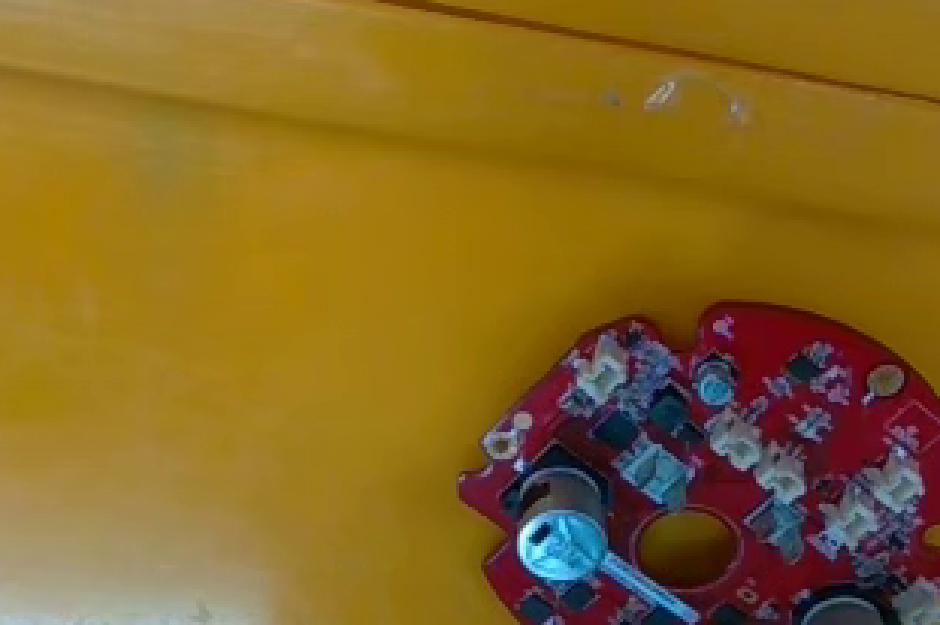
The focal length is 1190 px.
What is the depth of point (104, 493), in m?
0.23
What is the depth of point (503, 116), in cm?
14.3
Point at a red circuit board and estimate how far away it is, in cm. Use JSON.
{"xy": [835, 415], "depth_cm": 21.2}
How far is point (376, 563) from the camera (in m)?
0.24
